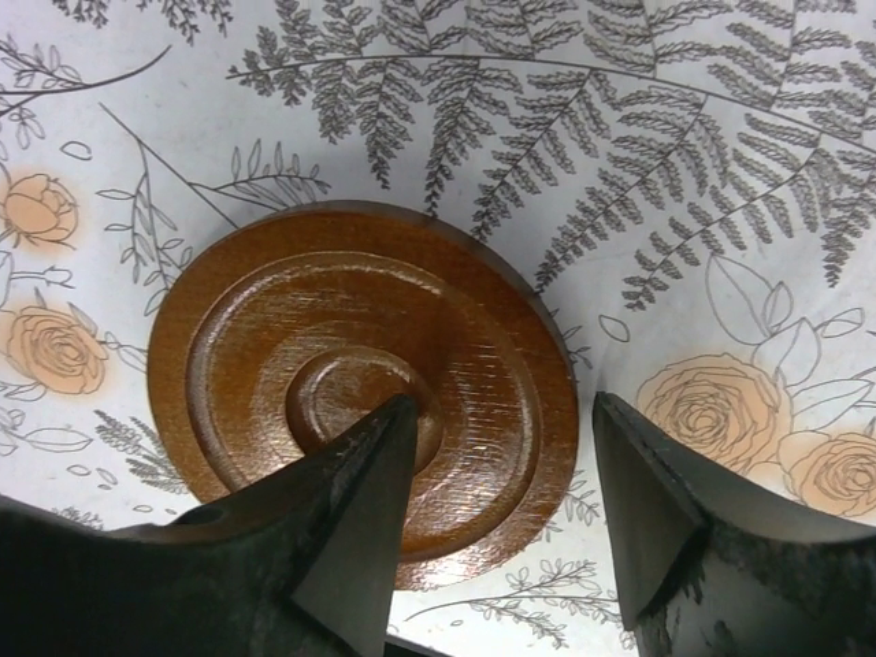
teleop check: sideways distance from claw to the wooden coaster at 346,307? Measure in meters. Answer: 0.037 left
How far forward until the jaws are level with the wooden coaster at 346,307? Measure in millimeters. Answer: 11
